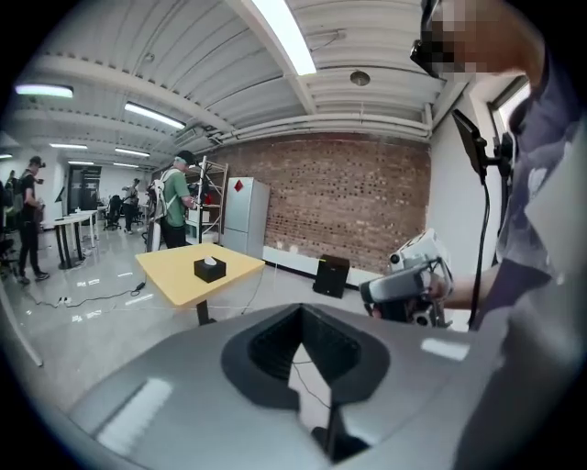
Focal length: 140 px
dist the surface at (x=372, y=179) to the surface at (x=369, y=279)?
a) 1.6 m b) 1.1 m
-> a)
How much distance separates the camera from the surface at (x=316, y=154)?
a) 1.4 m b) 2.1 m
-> b)
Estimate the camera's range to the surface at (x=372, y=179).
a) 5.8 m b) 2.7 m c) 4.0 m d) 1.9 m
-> d)
